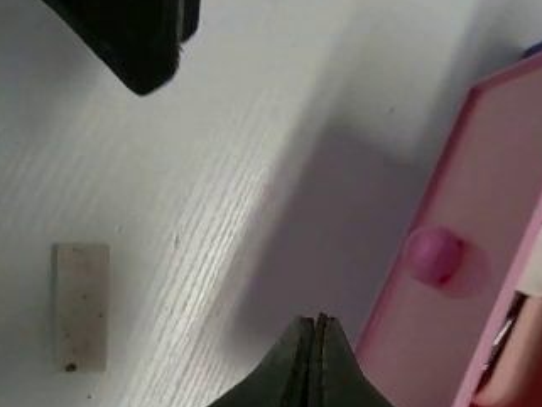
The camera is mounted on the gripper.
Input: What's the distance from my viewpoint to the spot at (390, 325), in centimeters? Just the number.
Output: 22.1
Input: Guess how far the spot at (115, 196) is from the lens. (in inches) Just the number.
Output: 11.7
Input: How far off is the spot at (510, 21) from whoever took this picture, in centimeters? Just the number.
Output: 35.4
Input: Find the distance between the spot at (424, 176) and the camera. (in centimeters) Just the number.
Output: 33.5
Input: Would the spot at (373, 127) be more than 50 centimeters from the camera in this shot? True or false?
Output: False
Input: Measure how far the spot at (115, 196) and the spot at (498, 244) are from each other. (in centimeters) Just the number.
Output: 17.6
